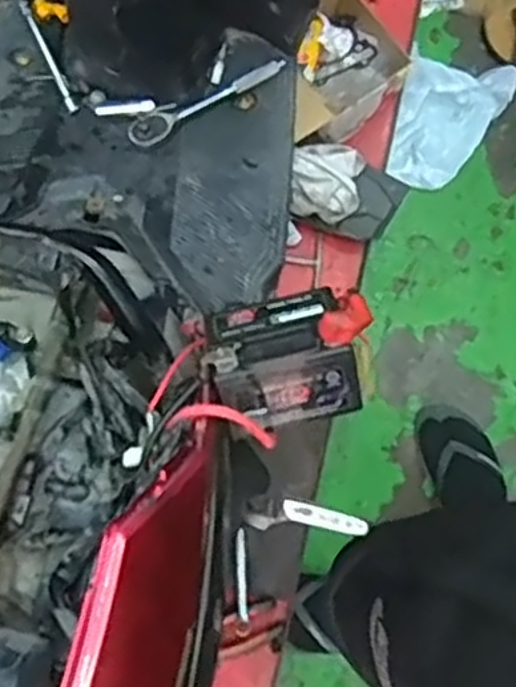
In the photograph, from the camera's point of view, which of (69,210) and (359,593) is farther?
(69,210)

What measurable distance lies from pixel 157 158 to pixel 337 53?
1.188 ft

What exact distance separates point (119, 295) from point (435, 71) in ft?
2.690

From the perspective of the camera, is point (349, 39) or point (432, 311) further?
point (432, 311)

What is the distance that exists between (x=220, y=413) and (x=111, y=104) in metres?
0.452

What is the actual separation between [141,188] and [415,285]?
0.570 m

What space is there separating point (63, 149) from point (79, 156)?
0.019 metres

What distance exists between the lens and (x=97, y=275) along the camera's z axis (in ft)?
2.254

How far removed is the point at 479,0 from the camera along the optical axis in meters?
1.399

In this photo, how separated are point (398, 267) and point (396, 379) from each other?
0.575ft

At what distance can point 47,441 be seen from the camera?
0.730 metres

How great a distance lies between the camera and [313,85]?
1.140 m

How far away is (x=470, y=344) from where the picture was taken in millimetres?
1324

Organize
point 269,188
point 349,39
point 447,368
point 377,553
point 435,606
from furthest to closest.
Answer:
point 447,368, point 349,39, point 269,188, point 377,553, point 435,606

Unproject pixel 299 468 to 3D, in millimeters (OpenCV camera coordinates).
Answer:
(55, 162, 1144)

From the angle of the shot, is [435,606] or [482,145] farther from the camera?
[482,145]

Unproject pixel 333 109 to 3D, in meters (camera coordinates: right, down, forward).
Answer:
(0.102, -0.318, 1.148)

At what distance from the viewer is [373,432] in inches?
51.27

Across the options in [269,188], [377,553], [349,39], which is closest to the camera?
[377,553]

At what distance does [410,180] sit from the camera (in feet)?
4.457

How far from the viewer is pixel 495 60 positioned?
137.3 cm

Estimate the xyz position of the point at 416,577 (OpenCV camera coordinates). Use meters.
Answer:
(0.111, 0.162, 0.619)

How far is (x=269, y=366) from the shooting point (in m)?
0.678
